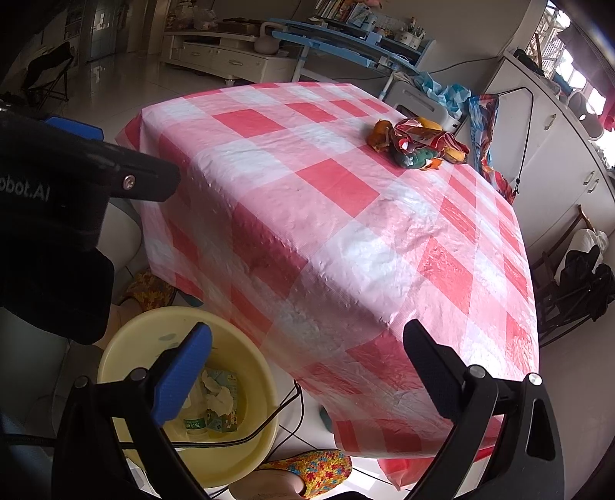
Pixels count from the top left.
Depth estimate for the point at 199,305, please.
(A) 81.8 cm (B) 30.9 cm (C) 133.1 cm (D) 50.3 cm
D

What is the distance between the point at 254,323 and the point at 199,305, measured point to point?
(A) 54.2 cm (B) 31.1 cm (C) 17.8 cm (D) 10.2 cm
B

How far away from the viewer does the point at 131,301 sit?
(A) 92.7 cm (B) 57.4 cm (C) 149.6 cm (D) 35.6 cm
D

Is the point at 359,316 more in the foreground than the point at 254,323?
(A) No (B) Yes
B

